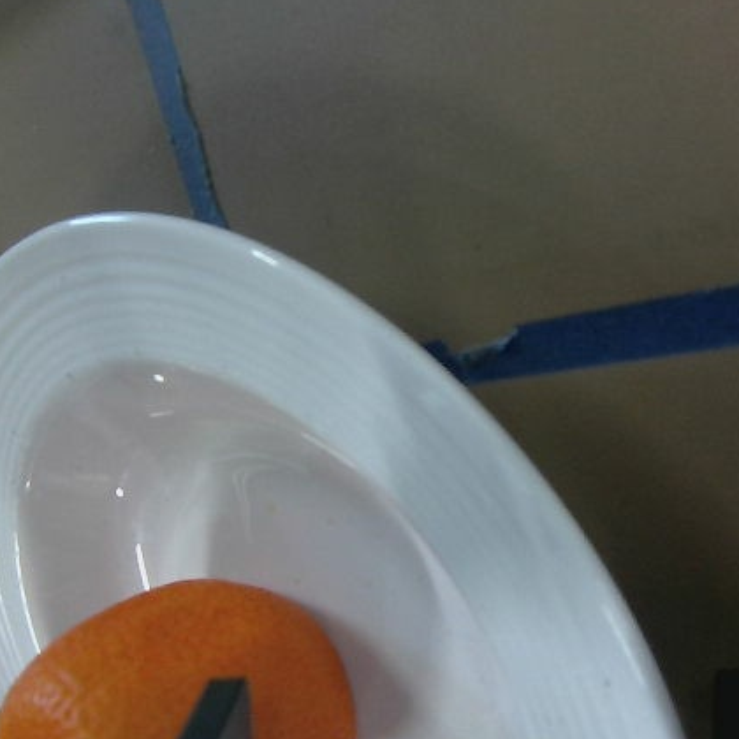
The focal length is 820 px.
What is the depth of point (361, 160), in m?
0.166
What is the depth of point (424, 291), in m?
0.166
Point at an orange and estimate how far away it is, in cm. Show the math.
Pixel: (94, 715)
Endpoints: (4, 702), (351, 702)
Apparent span = 351 - 4 = 347 px
True span ≈ 7.2 cm
Distance = focal length × true span / apparent span = 820 × 7.2 / 347 = 17.0 cm
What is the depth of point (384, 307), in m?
0.173
